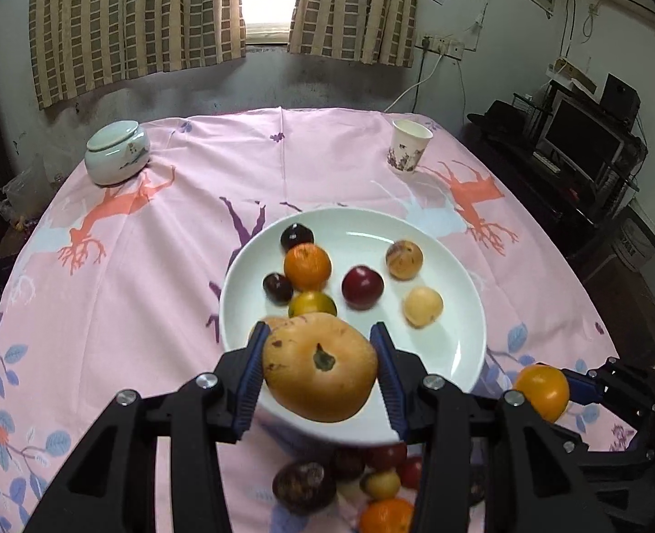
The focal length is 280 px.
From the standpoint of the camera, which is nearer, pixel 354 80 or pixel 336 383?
pixel 336 383

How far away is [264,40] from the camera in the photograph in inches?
29.75

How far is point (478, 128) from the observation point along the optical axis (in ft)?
3.66

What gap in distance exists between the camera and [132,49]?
0.55m

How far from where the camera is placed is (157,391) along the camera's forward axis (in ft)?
0.65

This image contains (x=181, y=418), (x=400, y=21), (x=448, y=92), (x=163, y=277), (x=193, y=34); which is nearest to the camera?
(x=181, y=418)

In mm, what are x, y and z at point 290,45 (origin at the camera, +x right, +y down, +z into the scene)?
(-119, -729, 710)

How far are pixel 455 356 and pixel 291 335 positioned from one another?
20.9 cm

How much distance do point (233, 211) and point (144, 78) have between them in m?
0.94

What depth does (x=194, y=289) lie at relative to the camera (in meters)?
0.27

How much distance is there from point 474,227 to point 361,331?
25.4 centimetres

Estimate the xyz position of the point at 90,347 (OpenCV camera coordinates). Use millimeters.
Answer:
(-244, 87, 204)

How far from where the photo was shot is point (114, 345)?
0.21 m

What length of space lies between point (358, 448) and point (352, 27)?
1.03 m

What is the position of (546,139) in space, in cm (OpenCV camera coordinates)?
(118.2, -65.9, 104.1)

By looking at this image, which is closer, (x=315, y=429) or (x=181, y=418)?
(x=181, y=418)

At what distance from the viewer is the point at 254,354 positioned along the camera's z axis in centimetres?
9.8

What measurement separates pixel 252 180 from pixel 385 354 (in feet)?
1.23

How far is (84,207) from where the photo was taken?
0.33m

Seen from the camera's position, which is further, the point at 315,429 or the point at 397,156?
the point at 397,156

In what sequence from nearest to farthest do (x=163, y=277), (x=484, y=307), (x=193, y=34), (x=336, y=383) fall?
(x=336, y=383) → (x=163, y=277) → (x=484, y=307) → (x=193, y=34)

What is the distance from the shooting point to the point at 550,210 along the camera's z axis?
769 mm

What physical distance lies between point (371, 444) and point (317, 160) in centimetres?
42.4
